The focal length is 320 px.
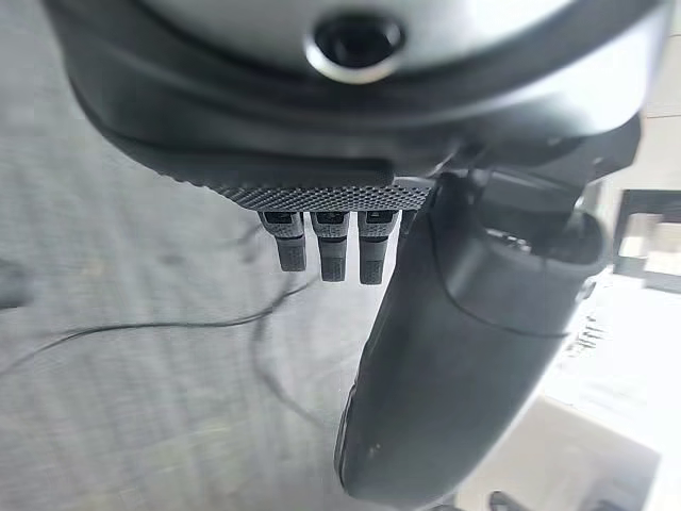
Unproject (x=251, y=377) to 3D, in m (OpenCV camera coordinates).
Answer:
(-0.252, 0.265, 0.778)

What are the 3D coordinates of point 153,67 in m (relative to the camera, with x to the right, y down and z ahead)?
(-0.031, -0.031, 0.050)

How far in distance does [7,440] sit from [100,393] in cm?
12.9

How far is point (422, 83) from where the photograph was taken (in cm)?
5.0

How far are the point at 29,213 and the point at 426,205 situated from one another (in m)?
0.613

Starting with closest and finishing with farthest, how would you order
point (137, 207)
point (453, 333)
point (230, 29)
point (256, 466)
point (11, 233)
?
point (230, 29) → point (453, 333) → point (11, 233) → point (137, 207) → point (256, 466)

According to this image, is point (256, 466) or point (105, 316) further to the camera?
point (256, 466)

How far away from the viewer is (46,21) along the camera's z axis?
42.2cm

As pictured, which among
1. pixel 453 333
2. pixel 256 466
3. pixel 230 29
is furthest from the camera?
pixel 256 466

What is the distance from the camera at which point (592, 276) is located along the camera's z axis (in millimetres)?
56

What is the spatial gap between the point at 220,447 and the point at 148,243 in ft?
1.669

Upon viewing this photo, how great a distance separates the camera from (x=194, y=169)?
2.50 inches

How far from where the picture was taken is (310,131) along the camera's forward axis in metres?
0.055

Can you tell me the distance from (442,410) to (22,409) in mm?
698

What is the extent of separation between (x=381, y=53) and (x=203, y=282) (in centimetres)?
67.2

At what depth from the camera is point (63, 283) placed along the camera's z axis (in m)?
0.492

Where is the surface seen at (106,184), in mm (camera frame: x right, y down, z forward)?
(-388, -129, 503)

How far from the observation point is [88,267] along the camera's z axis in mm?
509

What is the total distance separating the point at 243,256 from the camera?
68.7cm

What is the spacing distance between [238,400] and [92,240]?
0.465m

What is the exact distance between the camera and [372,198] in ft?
0.315

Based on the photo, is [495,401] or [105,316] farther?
[105,316]

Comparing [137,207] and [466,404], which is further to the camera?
[137,207]
